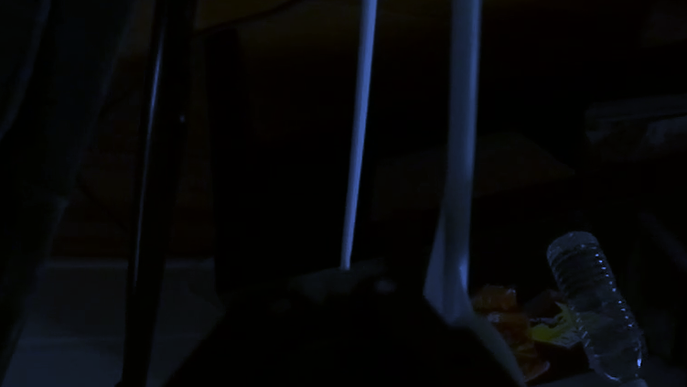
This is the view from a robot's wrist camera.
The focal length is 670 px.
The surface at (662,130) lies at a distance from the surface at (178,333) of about 94.3 cm.
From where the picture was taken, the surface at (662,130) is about 88.3 cm away.
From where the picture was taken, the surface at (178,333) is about 132.9 cm away.
